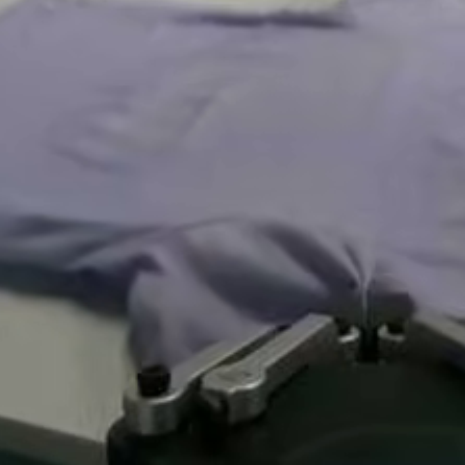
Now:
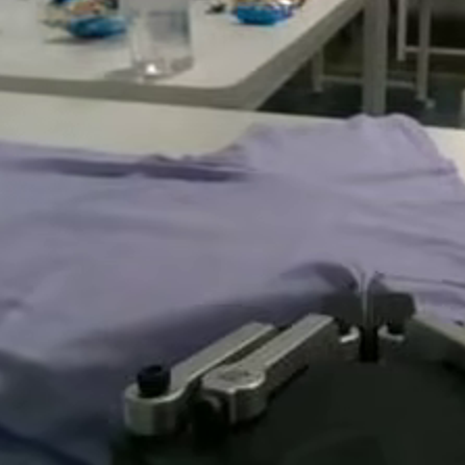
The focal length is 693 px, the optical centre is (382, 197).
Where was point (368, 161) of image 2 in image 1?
[437, 21]
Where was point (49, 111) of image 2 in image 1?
out of view
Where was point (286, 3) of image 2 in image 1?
out of view
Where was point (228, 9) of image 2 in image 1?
out of view
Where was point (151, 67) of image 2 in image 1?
out of view
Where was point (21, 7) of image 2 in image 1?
out of view
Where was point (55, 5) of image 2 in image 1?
out of view
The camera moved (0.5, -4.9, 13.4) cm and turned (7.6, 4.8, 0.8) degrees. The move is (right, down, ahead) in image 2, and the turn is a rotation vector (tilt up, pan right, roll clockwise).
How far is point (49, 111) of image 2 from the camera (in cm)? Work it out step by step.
In image 1: out of view, so can't triangulate
Estimated depth ≈ 64.0 cm
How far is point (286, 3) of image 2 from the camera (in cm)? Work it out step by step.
In image 1: out of view, so can't triangulate
Estimated depth ≈ 108.6 cm
